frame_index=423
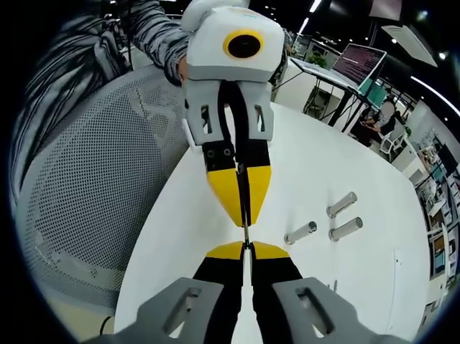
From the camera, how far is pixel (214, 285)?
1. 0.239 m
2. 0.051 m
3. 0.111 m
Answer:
2. 0.051 m
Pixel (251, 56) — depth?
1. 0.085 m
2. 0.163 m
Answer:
1. 0.085 m
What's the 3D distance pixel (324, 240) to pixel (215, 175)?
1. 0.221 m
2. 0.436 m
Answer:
1. 0.221 m
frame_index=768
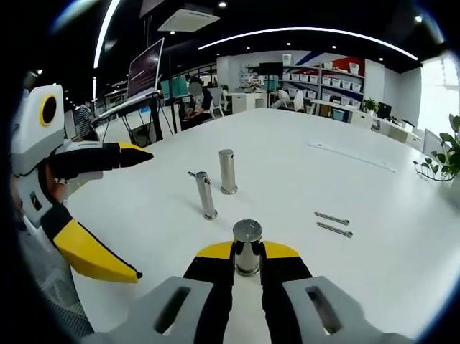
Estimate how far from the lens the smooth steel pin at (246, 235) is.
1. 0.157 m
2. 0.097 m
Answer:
2. 0.097 m
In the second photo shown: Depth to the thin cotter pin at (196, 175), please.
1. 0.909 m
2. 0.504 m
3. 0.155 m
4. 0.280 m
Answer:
3. 0.155 m
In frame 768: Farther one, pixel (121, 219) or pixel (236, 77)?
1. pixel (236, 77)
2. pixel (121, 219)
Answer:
1. pixel (236, 77)
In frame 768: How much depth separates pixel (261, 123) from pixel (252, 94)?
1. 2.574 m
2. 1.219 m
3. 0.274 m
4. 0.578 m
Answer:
1. 2.574 m
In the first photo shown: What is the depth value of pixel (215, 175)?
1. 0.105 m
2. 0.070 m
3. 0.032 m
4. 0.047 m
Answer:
1. 0.105 m
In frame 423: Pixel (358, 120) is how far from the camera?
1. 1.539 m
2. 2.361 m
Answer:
1. 1.539 m
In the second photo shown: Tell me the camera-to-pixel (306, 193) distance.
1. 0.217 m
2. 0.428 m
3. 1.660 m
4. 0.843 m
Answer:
1. 0.217 m
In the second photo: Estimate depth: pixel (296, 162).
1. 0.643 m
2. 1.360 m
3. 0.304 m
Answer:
3. 0.304 m
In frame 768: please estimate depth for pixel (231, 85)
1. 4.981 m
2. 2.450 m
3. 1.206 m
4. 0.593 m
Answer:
1. 4.981 m
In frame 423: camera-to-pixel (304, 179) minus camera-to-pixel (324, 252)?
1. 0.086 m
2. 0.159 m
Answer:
1. 0.086 m
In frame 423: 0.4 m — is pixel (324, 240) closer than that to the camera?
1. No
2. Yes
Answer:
2. Yes
